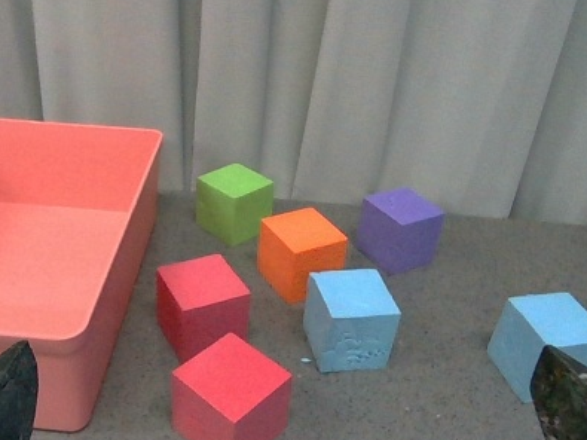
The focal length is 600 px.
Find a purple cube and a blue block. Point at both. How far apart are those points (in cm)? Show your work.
Purple cube: at (399, 225), depth ≈ 57.8 cm
Blue block: at (550, 318), depth ≈ 46.6 cm
Offset in the image plane ≈ 11.9 cm
Depth offset = 57.8 - 46.6 = 11.2 cm
Distance = sqrt(offset in the image plane^2 + depth offset^2) = sqrt(11.9^2 + 11.2^2) = 16.3 cm
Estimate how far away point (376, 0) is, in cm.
57.4
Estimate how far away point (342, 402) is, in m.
0.464
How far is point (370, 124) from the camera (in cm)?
65.2
